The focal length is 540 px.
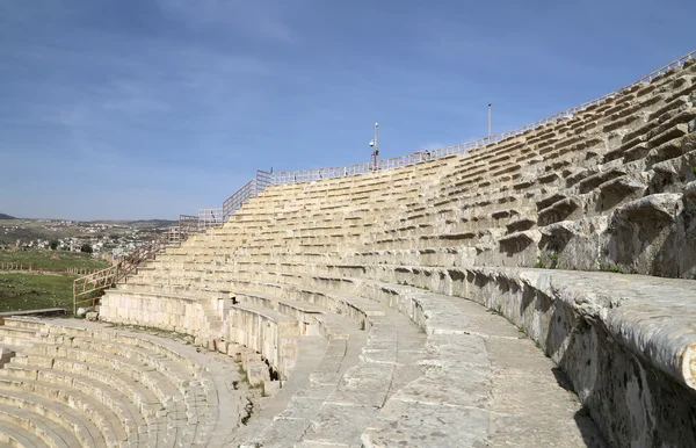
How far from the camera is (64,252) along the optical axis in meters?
71.1

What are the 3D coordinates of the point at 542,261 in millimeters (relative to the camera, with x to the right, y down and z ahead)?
(2588, 502, 7176)

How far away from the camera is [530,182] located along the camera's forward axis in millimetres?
12359

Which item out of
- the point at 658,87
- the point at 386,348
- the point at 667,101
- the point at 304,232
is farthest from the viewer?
the point at 304,232

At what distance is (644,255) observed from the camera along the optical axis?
4.49 meters

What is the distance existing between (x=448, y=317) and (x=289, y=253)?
1360cm

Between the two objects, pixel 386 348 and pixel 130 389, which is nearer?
pixel 386 348

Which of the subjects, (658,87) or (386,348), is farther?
(658,87)

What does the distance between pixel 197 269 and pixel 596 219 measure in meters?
17.8

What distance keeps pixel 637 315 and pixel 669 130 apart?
5.37 meters

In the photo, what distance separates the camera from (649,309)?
2.17 meters

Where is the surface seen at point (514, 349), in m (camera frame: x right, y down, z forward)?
(1.38, 1.04, 4.46)

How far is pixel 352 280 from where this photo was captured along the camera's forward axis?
1298 centimetres

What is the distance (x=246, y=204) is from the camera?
2761 cm

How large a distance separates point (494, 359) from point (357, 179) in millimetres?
22271

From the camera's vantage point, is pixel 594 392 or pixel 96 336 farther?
pixel 96 336

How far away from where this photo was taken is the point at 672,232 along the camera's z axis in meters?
4.04

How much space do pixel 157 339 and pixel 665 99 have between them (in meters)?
14.6

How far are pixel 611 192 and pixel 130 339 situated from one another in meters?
14.0

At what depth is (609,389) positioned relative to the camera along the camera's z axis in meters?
2.51

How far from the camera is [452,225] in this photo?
13.1 meters

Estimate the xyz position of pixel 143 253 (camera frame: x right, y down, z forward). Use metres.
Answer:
(-9.92, 1.43, 26.11)

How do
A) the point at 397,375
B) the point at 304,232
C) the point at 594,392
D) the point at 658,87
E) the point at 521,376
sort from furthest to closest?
the point at 304,232, the point at 658,87, the point at 397,375, the point at 521,376, the point at 594,392
